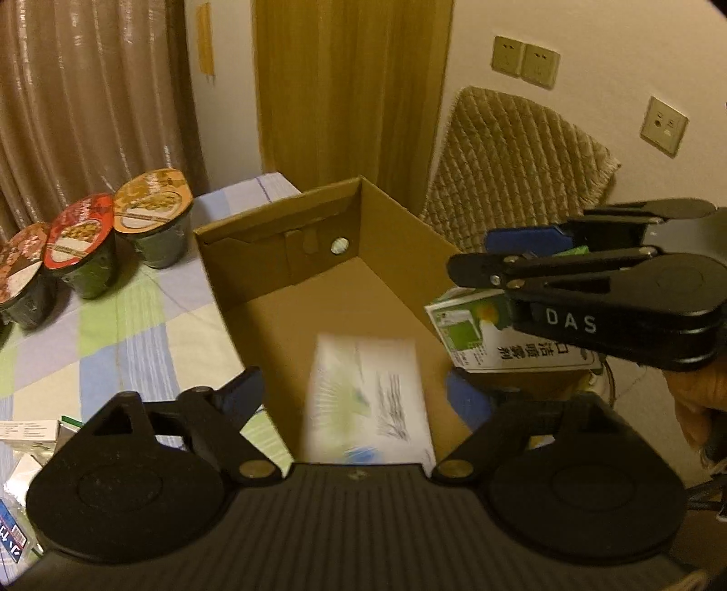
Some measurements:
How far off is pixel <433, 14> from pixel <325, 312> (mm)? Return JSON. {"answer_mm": 730}
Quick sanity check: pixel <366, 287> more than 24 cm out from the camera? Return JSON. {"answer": true}
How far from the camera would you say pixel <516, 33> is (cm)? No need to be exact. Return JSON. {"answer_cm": 54}
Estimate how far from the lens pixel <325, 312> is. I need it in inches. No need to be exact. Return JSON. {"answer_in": 17}
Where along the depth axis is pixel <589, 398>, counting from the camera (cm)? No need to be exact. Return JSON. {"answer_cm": 8}
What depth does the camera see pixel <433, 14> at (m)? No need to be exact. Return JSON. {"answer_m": 0.58}
